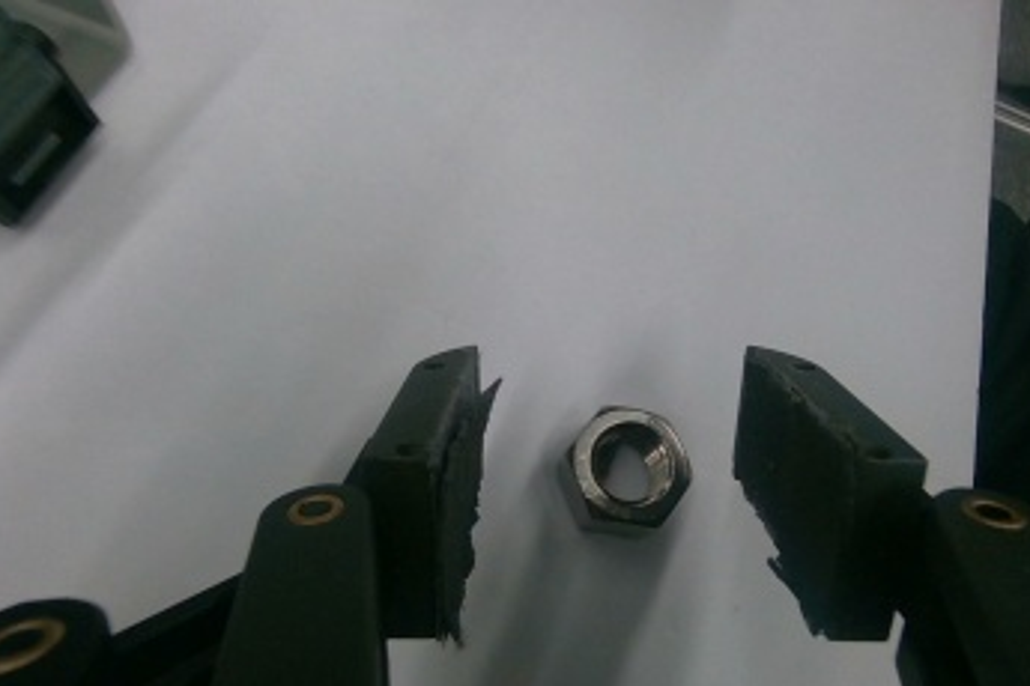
Give me the range from the camera to the nut @ (631, 428). Use centimeters. A rough figure will do. Format: JSON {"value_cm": 12}
Can I get the width of the nut @ (631, 428)? Use centimeters. A rough figure will do. Format: JSON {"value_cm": 2}
